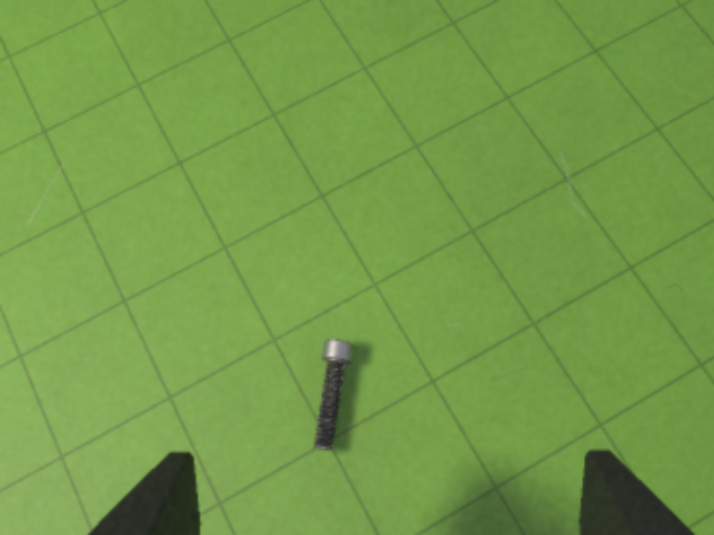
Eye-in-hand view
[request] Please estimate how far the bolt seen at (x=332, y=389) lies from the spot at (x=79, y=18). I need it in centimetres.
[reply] Estimated: 14.1 centimetres.
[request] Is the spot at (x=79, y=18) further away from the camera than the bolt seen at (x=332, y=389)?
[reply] yep
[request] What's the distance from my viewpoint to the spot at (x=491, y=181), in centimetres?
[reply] Depth: 21.4 centimetres.
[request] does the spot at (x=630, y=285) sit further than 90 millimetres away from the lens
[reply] yep
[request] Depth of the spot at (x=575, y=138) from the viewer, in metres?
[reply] Looks like 0.216 metres.
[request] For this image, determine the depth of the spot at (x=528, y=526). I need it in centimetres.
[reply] About 18.3 centimetres.
